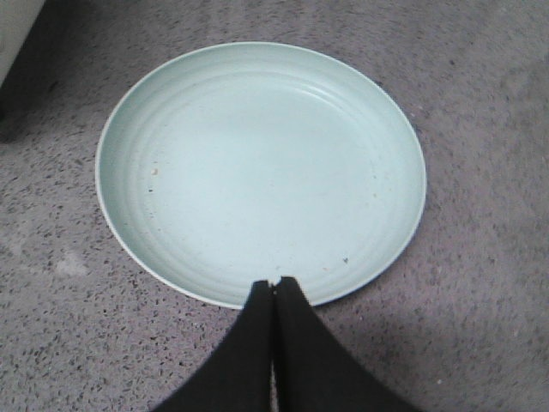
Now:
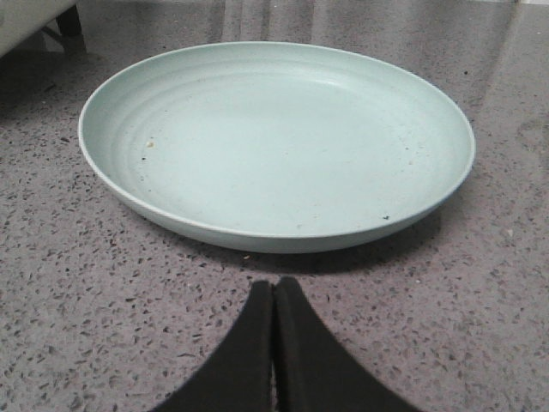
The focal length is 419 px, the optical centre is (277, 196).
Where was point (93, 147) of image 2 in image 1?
[110, 199]
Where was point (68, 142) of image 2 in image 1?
[82, 166]
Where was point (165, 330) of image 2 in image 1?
[181, 363]
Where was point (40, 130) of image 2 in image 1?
[55, 148]
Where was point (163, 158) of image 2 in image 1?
[166, 190]
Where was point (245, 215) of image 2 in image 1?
[236, 256]
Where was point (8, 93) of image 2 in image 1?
[13, 95]
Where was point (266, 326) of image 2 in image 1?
on the gripper
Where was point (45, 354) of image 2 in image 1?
[102, 384]
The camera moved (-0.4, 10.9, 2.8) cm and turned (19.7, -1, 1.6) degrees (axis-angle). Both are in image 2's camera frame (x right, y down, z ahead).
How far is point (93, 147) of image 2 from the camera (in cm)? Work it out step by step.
Same point in image 1: (110, 199)
Lens distortion: small
With the camera's turn undone = (110, 199) rotated by (-19.7, 1, -1.6) degrees = (110, 354)
Disparity in y = 354 − 147 = 207 px
Pixels from centre = 354 − 196 = 158 px
Depth = (focal length × move down − pixels from centre × move ahead) ÷ disparity = (419 × 10.9 − 158 × 2.8) ÷ 207 = (4567.1 − 442.4) ÷ 207 = 4124.7 ÷ 207 = 19.9 cm
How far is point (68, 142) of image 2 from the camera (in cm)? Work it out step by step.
Same point in image 1: (82, 166)
Lens distortion: small
With the camera's turn undone = (82, 166) rotated by (-19.7, 1, -1.6) degrees = (85, 318)
Disparity in y = 318 − 142 = 176 px
Pixels from centre = 318 − 196 = 122 px
Depth = (focal length × move down − pixels from centre × move ahead) ÷ disparity = (419 × 10.9 − 122 × 2.8) ÷ 176 = (4567.1 − 341.6) ÷ 176 = 4225.5 ÷ 176 = 24.0 cm
